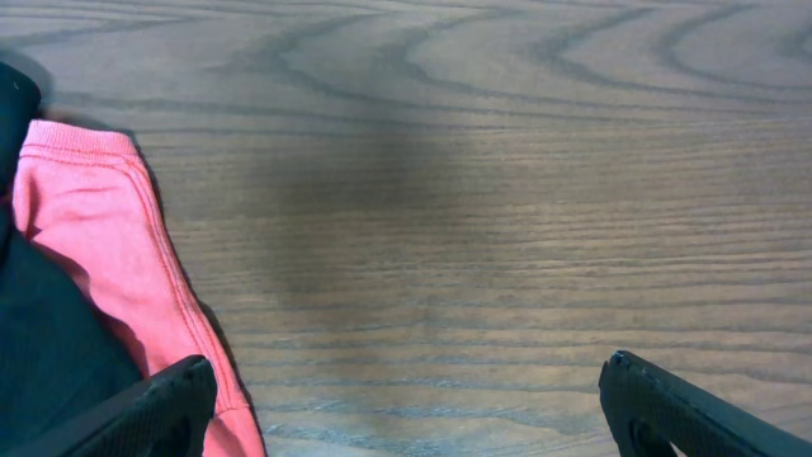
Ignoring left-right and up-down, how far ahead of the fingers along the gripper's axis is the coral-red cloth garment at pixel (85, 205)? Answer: approximately 6 in
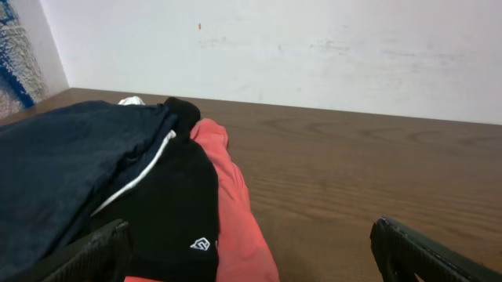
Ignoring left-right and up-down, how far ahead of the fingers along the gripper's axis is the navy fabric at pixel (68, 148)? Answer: approximately 10 in
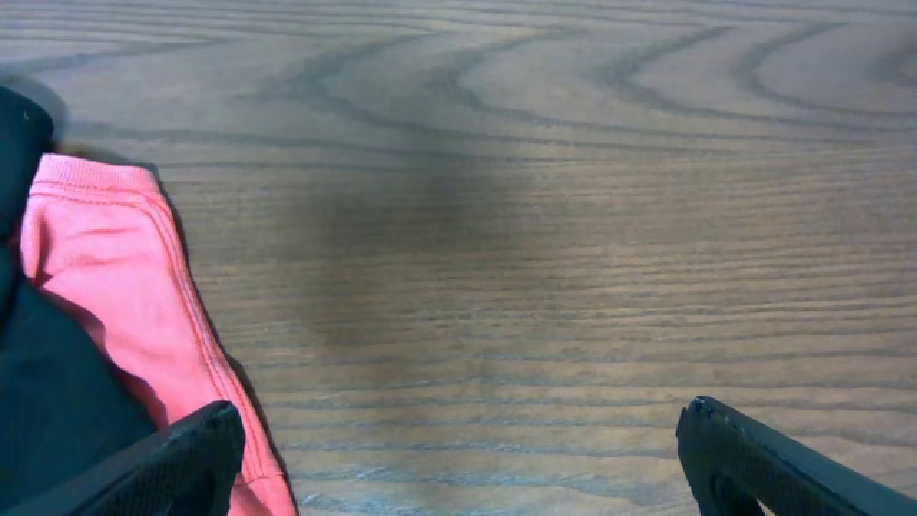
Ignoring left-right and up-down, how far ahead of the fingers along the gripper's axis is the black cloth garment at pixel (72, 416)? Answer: approximately 3 in
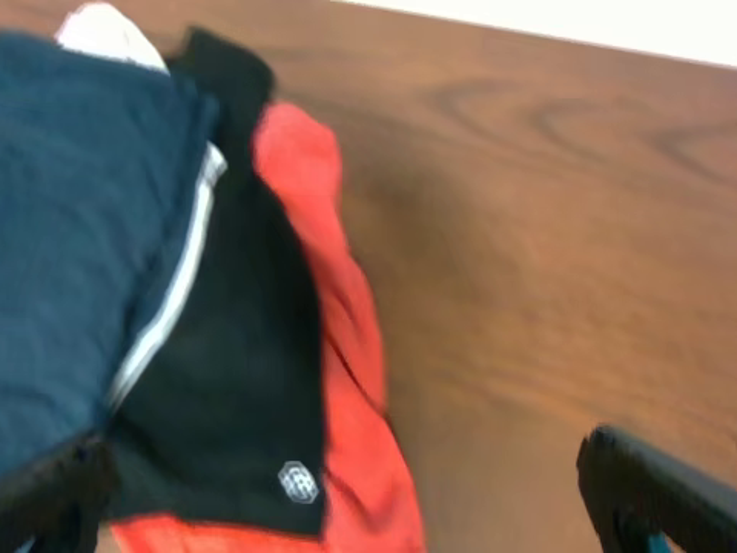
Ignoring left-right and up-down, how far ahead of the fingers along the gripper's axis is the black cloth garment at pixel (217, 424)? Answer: approximately 7 in
